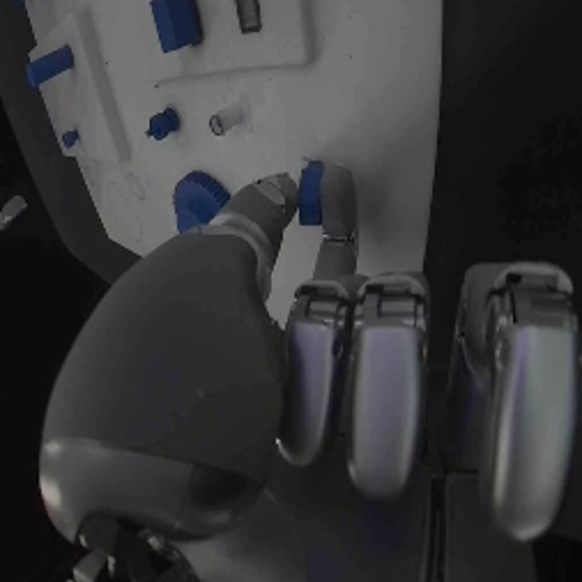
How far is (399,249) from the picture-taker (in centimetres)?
14.5

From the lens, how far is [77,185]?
36.4cm

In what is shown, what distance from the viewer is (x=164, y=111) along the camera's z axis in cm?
17.5

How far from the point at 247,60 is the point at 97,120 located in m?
0.17

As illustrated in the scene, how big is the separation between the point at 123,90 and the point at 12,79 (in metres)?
0.39

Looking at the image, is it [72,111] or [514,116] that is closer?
[514,116]

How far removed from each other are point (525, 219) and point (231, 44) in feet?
0.46

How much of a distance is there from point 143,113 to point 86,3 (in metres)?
0.09

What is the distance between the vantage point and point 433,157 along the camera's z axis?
112 millimetres

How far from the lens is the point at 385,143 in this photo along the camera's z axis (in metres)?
0.12

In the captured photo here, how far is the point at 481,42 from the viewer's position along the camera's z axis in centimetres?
8.3

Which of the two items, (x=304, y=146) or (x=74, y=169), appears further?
(x=74, y=169)

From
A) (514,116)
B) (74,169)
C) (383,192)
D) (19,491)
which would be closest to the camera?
(514,116)

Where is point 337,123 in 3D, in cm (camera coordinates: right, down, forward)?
(2.0, -5.7, 12.6)

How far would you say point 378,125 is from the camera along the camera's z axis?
11.6 centimetres

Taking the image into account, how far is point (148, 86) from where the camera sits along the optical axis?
0.17 metres

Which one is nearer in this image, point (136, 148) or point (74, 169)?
point (136, 148)

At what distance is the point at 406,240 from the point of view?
14.1 centimetres

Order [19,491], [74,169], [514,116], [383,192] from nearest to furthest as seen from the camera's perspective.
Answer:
1. [514,116]
2. [383,192]
3. [74,169]
4. [19,491]

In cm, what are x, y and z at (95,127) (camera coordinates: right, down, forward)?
(-16.4, -10.7, 21.5)

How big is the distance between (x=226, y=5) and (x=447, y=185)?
0.11 metres

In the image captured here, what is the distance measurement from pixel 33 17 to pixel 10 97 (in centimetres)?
30.9

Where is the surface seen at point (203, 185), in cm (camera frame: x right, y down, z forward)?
(-5.4, -5.2, 18.5)
